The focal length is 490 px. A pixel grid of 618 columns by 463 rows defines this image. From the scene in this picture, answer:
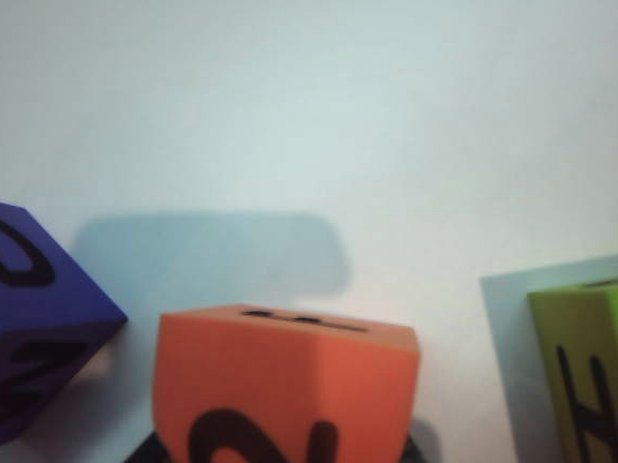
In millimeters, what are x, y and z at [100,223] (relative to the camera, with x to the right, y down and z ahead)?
(-64, -2, 154)

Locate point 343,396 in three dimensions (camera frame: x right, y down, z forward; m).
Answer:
(0.006, 0.030, 0.087)

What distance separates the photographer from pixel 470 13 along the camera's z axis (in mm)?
143

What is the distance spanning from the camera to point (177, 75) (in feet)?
0.512

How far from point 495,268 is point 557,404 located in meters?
0.038

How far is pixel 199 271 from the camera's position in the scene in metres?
0.147

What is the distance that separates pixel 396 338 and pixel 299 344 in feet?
0.078

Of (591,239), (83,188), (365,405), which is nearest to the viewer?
(365,405)

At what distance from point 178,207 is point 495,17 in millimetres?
109

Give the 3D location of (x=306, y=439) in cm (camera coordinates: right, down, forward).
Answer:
(0.0, 3.8, 8.7)

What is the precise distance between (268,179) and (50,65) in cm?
8.2

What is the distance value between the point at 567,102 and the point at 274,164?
86mm

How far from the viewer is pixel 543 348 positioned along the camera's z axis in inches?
4.98

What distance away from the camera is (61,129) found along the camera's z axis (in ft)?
0.525

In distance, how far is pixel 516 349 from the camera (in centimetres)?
13.1

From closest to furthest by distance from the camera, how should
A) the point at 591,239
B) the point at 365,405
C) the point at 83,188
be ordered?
the point at 365,405 < the point at 591,239 < the point at 83,188

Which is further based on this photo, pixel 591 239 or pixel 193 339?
pixel 591 239

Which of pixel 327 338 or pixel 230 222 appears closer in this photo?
pixel 327 338

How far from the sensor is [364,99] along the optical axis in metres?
0.146

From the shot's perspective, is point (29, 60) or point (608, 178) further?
point (29, 60)

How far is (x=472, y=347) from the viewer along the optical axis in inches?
5.21

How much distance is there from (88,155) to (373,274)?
0.317 feet

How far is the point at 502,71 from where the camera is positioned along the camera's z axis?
140 millimetres
